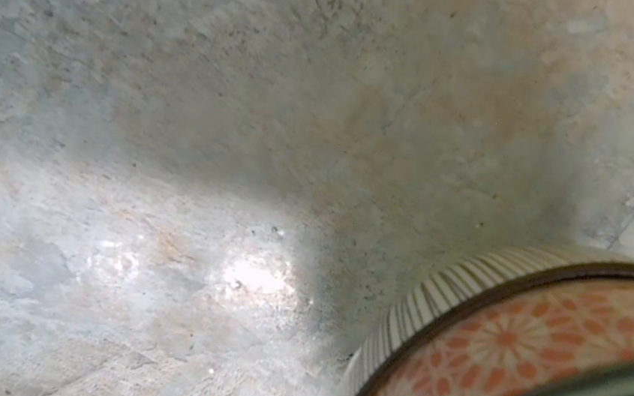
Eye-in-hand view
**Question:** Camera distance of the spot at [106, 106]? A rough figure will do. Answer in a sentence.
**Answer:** From the viewpoint of this photo, the spot at [106, 106] is 14 centimeters away.

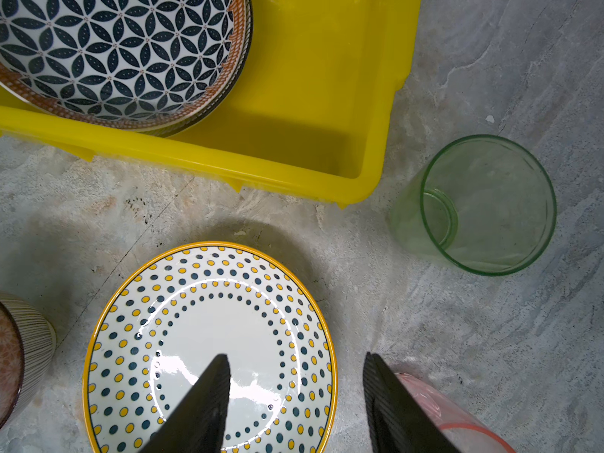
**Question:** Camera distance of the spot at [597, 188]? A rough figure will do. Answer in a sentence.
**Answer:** From the viewpoint of this photo, the spot at [597, 188] is 25 centimeters away.

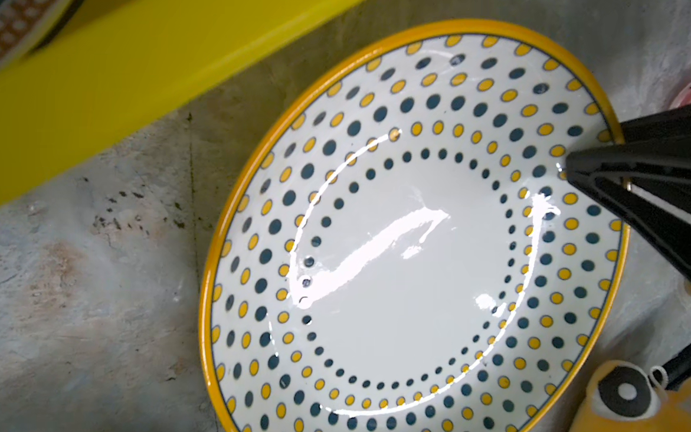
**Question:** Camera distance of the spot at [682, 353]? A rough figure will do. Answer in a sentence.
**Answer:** From the viewpoint of this photo, the spot at [682, 353] is 33 centimeters away.

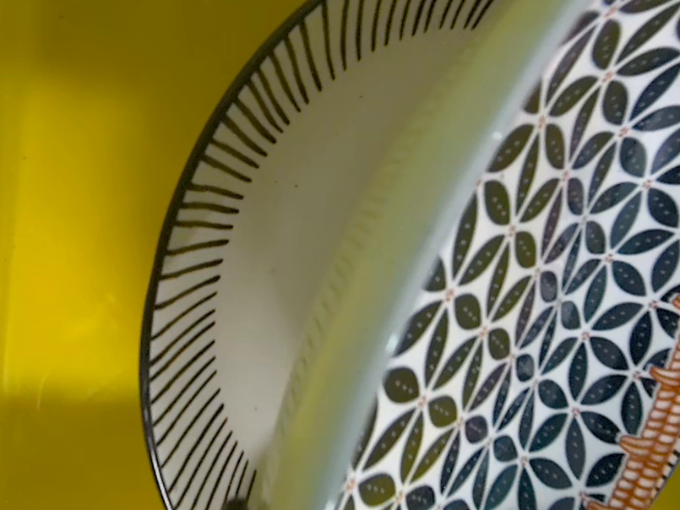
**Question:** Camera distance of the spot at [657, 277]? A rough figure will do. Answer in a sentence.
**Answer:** From the viewpoint of this photo, the spot at [657, 277] is 20 centimeters away.

